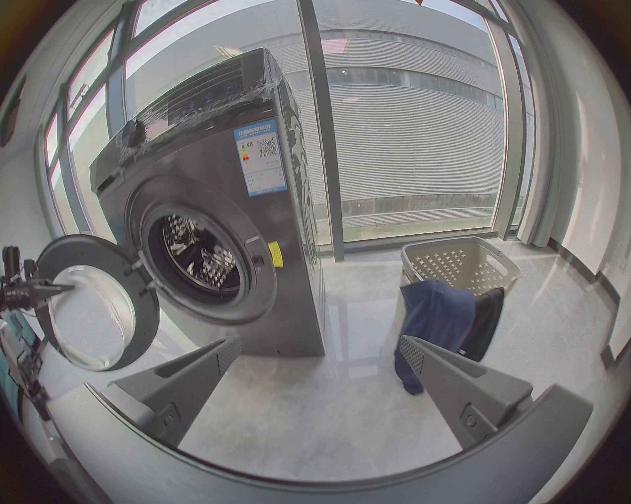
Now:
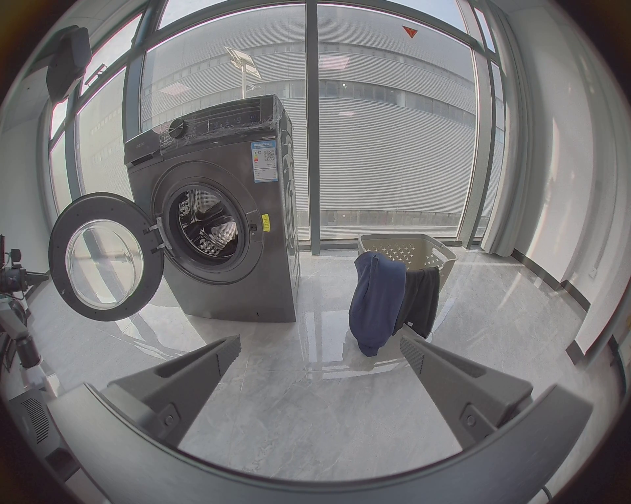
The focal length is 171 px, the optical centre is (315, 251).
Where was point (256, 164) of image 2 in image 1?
[247, 165]
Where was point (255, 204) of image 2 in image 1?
[255, 228]
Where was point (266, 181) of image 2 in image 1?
[268, 192]
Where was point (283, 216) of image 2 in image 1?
[300, 243]
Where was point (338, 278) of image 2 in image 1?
[370, 291]
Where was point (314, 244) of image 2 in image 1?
[337, 248]
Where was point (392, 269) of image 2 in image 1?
[459, 303]
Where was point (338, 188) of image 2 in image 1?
[360, 180]
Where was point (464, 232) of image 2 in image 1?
[500, 221]
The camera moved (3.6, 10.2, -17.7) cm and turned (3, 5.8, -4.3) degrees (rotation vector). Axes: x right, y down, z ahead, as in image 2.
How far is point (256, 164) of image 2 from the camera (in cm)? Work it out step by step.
In image 1: (247, 165)
Lens distortion: too large to triangulate
Depth by eye ≈ 41.7 cm
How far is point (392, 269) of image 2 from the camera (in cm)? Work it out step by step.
In image 1: (459, 303)
Lens distortion: too large to triangulate
Depth by eye ≈ 50.0 cm
